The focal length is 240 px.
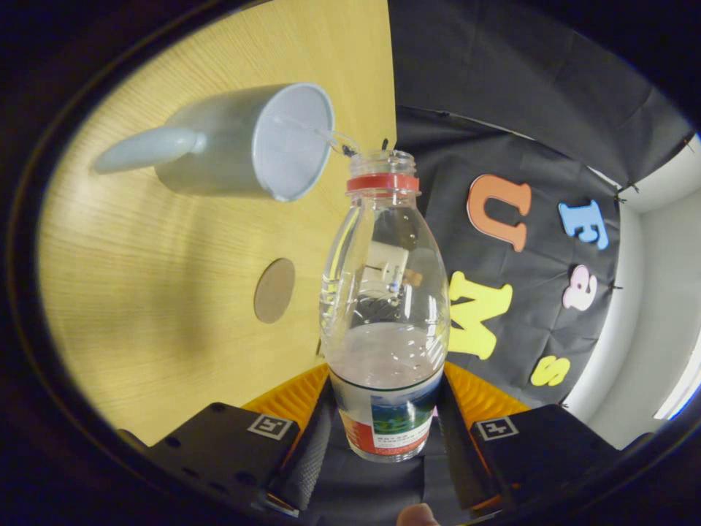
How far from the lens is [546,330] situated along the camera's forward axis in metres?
0.780

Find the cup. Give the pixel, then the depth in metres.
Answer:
(244, 142), 0.100 metres

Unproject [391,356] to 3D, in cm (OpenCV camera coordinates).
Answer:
(1.6, 4.5, 9.2)

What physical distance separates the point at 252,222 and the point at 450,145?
0.918 metres

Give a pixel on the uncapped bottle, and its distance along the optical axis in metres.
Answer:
(385, 307), 0.092 metres

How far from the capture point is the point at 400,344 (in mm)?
92

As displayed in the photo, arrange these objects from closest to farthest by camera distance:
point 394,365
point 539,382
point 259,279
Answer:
point 394,365
point 259,279
point 539,382

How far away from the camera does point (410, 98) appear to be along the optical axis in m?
0.784

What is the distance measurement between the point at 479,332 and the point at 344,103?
0.975 meters

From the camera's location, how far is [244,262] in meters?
0.317

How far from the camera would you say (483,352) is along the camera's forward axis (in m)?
0.806

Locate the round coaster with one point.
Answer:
(274, 290)

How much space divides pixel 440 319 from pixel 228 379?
0.375 m

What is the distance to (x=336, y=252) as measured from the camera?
102 millimetres

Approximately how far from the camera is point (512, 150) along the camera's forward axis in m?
0.802

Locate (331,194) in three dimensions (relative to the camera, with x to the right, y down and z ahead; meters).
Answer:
(-0.046, -0.177, 0.524)

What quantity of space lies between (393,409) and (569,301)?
122.9 cm

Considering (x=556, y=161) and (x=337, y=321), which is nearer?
(x=337, y=321)

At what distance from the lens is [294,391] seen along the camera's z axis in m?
0.104

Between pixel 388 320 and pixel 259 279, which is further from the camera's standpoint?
pixel 259 279
